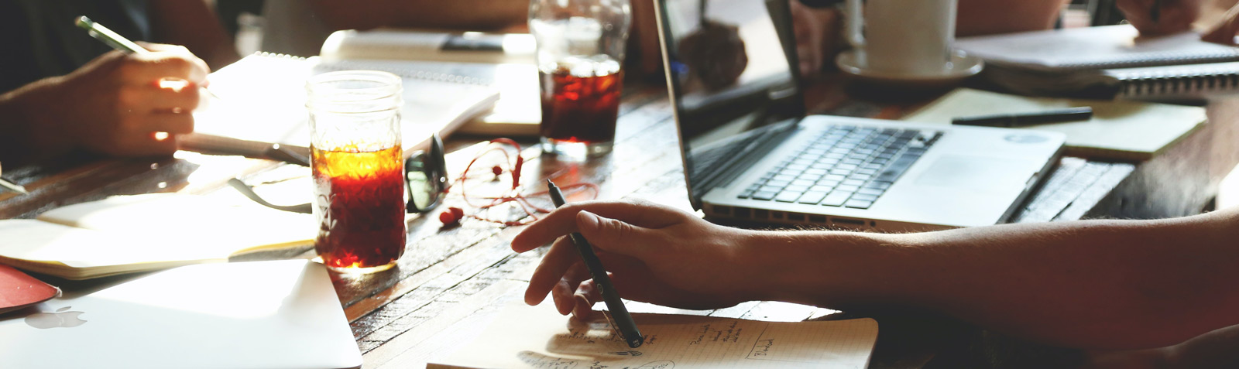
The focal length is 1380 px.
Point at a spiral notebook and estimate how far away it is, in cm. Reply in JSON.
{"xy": [284, 98], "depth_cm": 127.4}
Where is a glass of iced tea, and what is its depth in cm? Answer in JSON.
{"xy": [358, 170], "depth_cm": 88.7}
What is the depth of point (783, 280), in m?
0.849
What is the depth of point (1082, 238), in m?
0.885
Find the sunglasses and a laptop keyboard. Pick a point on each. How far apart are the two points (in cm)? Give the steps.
Sunglasses: pixel (414, 181), depth ≈ 102.4 cm
Laptop keyboard: pixel (842, 167), depth ≈ 110.8 cm
Difference in the image plane ≈ 33.1 cm
Depth difference = 110.8 - 102.4 = 8.4 cm
Distance = √(difference in the image plane² + depth difference²) = √(33.1² + 8.4²) = 34.1 cm
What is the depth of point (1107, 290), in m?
0.873
